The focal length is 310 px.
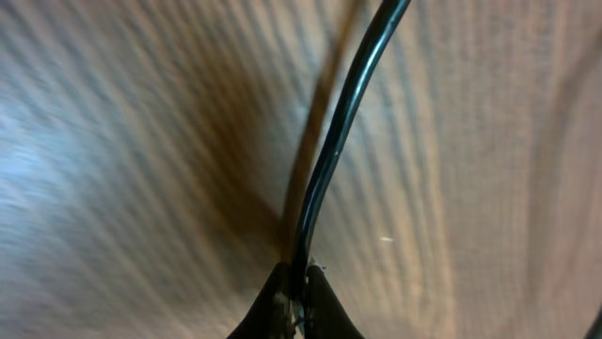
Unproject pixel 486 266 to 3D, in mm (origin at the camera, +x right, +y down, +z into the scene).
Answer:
(79, 41, 129)

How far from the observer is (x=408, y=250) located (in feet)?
0.367

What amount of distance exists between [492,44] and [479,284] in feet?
0.337

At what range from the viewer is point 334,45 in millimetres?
73

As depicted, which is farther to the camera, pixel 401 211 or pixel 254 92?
pixel 401 211

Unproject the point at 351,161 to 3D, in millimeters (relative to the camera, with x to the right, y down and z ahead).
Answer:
(14, -2, 88)

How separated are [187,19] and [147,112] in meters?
0.022

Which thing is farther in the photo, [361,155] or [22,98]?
[361,155]

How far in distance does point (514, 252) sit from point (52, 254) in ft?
0.542

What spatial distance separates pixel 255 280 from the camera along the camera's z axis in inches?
3.89

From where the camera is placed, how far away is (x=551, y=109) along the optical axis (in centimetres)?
10.0

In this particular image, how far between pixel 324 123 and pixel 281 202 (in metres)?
0.026

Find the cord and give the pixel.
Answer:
(348, 113)

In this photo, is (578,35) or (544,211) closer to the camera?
(578,35)

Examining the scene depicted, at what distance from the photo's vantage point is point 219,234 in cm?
8.8

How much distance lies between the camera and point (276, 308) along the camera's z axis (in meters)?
0.065

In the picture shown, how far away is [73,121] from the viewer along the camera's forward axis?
0.066 meters

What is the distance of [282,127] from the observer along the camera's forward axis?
0.257 feet
